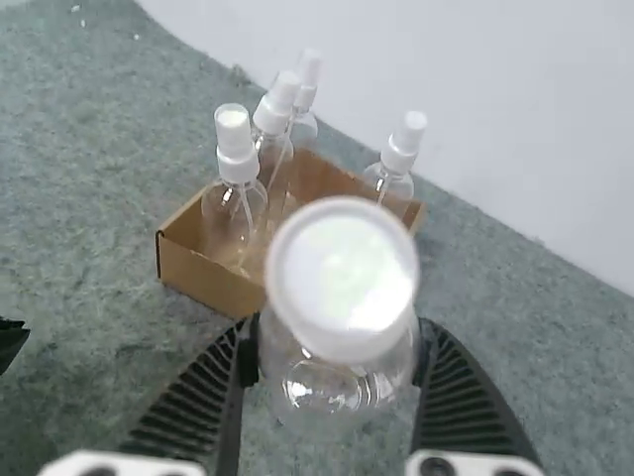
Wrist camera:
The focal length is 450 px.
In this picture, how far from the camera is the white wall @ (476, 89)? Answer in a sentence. Looking through the camera, the white wall @ (476, 89) is about 41.1 centimetres away.
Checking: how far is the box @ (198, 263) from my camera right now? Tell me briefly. The camera is separated from the box @ (198, 263) by 28.0 centimetres.
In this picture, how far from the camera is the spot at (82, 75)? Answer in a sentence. Seen from the camera, the spot at (82, 75) lies at a depth of 47.3 centimetres.
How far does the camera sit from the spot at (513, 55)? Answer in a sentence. The spot at (513, 55) lies at roughly 38.2 centimetres from the camera.
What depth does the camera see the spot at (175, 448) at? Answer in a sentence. In this image, the depth of the spot at (175, 448) is roughly 7.9 centimetres.
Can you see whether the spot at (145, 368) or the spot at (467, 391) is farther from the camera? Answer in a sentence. Ranking the spot at (145, 368) and the spot at (467, 391) by depth, the farther comes out as the spot at (145, 368).
